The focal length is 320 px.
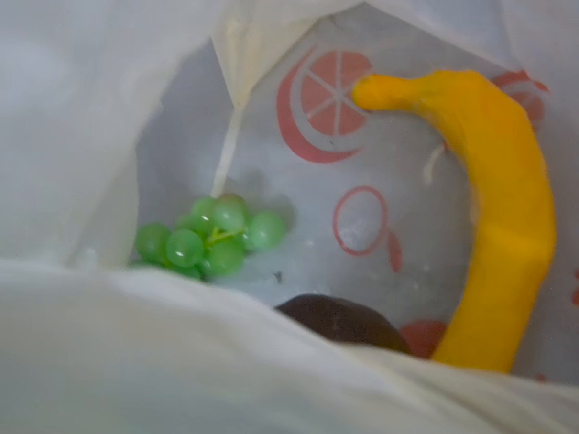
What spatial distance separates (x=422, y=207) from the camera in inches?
5.99

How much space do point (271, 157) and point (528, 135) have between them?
0.130 metres

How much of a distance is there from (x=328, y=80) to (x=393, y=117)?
4.5 centimetres

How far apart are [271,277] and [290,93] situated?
4.01 inches

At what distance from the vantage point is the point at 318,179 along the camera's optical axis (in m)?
0.180

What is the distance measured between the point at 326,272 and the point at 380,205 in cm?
4.3

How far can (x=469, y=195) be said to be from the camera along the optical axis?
143mm

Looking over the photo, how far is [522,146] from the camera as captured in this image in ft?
0.372

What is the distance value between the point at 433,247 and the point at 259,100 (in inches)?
5.15

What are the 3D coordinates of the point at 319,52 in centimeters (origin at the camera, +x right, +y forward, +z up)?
(1.9, 19.2, 8.9)

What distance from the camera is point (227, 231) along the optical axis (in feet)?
0.591

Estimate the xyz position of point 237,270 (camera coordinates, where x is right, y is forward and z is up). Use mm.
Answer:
(-28, 183, -29)

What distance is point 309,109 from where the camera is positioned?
0.623 ft

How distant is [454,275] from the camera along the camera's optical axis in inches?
5.53

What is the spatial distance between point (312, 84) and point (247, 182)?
0.066 m

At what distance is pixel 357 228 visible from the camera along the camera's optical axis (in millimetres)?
166

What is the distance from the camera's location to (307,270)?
0.174m

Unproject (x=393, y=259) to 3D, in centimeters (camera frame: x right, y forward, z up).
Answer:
(5.3, 15.4, -2.0)
